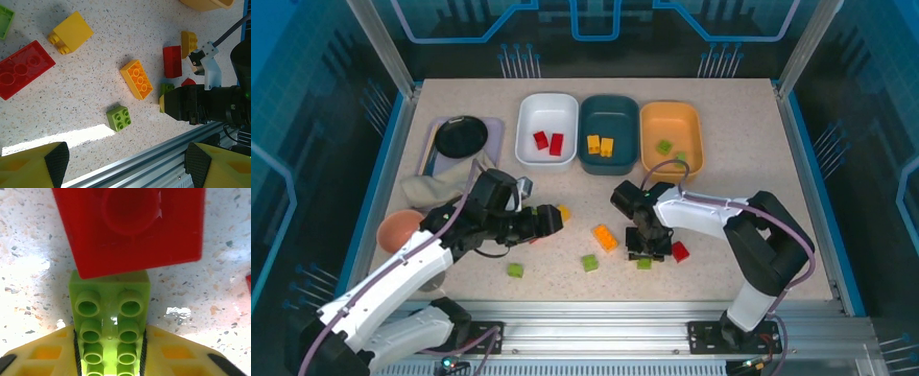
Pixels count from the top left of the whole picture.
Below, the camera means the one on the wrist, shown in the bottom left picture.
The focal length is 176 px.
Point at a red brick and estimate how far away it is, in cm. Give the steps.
Position in the image: (125, 214)
Endpoints: (62, 219), (203, 219)
Apparent size = 203 − 62 = 141 px
Actual size ≈ 3.1 cm
Distance from the camera = focal length × actual size / apparent size = 176 × 3.1 / 141 = 3.9 cm
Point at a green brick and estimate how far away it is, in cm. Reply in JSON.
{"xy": [109, 295], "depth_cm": 6.8}
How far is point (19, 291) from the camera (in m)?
0.08
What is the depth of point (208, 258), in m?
0.07
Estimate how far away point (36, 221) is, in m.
0.06
